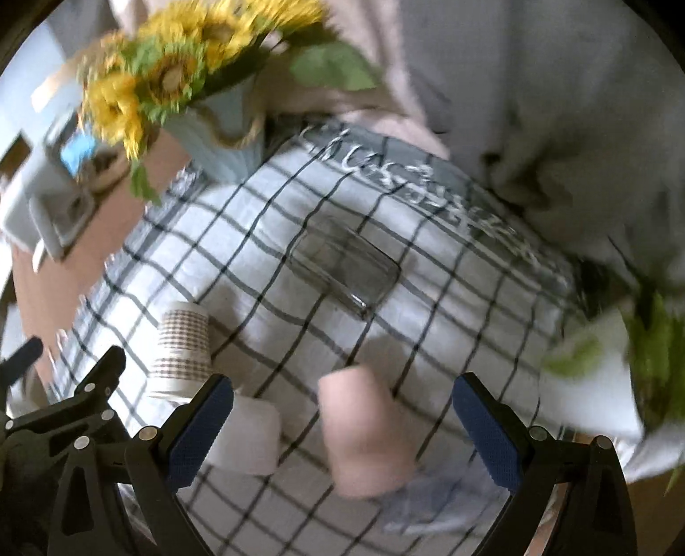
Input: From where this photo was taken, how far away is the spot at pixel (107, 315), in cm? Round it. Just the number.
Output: 27
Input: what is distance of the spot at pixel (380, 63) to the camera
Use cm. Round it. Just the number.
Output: 26
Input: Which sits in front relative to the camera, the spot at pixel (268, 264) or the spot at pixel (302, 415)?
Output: spot at pixel (302, 415)
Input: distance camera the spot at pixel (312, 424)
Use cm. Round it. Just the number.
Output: 24
